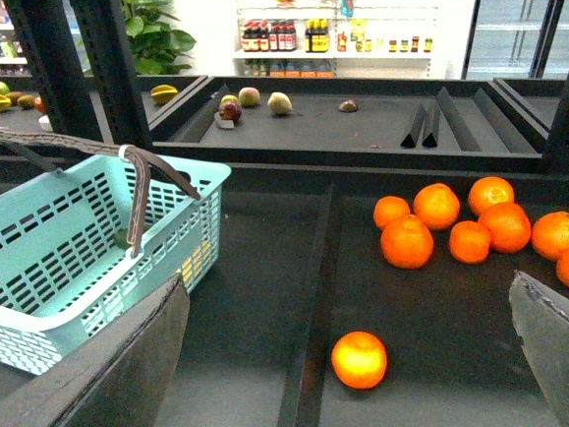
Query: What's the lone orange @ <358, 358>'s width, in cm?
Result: Probably around 7.6 centimeters.
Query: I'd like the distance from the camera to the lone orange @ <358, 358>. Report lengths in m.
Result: I'd estimate 0.510 meters.
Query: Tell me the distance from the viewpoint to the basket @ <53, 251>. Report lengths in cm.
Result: Approximately 65.4 centimeters.
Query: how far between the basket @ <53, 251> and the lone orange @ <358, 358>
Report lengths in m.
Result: About 0.530 meters, straight-line.
